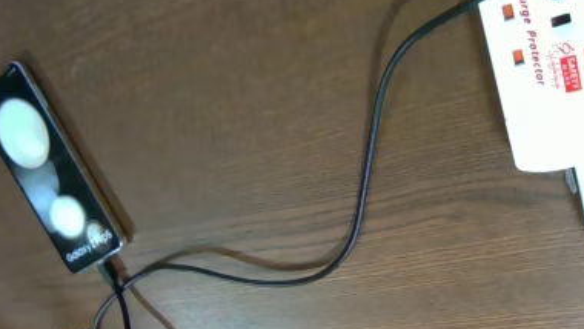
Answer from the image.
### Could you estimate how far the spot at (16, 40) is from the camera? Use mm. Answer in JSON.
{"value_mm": 416}

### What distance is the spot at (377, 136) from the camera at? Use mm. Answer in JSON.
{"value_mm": 304}

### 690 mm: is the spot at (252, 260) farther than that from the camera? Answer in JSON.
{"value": false}

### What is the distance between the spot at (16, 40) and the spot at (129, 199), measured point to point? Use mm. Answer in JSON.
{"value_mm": 152}

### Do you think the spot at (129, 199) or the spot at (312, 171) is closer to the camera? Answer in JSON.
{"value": "spot at (312, 171)"}

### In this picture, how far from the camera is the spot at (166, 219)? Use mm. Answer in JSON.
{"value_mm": 392}

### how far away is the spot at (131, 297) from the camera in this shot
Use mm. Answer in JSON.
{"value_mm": 429}

